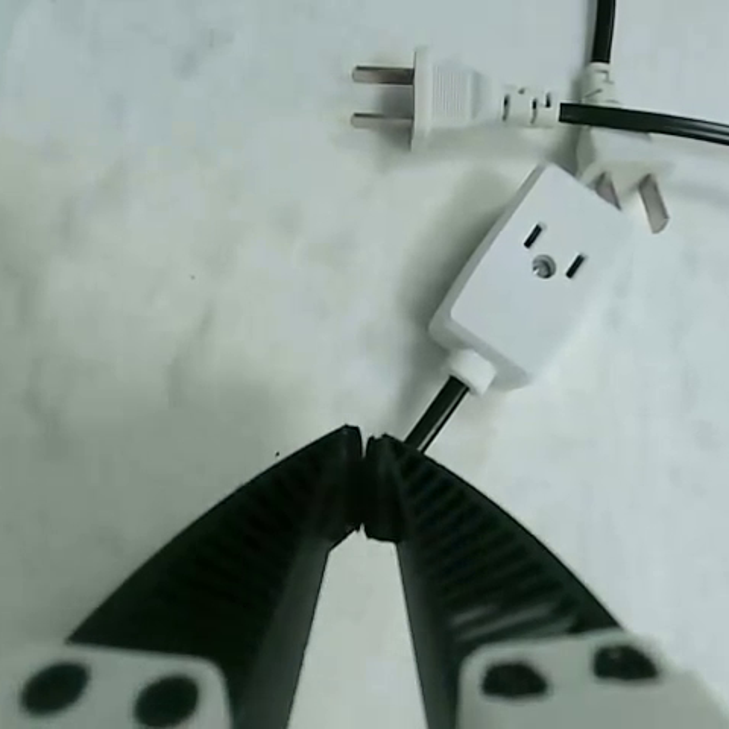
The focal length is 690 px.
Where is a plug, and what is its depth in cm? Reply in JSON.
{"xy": [550, 254], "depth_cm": 16.2}
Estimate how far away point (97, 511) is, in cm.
15.5
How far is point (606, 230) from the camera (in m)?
0.166
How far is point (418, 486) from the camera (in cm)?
11.6
